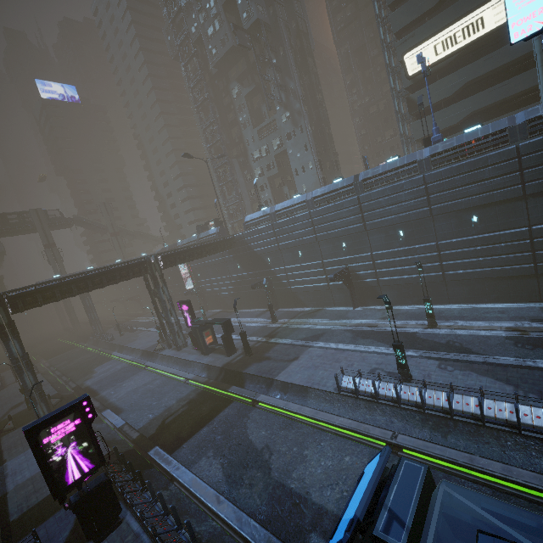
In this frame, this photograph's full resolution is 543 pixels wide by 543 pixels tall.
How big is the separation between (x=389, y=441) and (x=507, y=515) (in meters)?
8.37

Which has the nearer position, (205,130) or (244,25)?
(244,25)

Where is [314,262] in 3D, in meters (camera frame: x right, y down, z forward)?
(5.22, -1.09, 33.09)

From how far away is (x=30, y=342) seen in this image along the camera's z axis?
76.7m

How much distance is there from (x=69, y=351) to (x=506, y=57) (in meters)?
79.4

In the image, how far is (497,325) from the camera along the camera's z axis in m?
19.5

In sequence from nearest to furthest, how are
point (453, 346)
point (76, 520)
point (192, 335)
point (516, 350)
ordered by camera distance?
point (76, 520)
point (516, 350)
point (453, 346)
point (192, 335)

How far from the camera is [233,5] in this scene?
4466cm

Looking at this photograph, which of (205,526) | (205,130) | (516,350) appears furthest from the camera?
(205,130)

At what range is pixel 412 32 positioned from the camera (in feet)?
98.5

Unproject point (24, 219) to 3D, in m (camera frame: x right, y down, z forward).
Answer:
(-54.68, -11.54, 60.03)

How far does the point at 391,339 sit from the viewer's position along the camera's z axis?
21.7 m

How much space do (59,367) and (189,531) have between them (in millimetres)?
48447

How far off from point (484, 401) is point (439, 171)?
17861 millimetres

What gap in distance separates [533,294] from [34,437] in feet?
104

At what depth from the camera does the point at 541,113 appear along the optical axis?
60.3 ft

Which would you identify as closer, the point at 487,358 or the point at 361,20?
the point at 487,358

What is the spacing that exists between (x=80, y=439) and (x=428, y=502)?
13.2 meters

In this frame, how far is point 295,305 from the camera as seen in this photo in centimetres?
3731

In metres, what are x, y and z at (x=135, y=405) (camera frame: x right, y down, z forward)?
(-12.63, 12.48, 25.19)

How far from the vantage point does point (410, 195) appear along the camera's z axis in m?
24.3

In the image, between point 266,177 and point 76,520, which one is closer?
point 76,520

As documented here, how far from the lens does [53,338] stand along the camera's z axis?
7400 cm
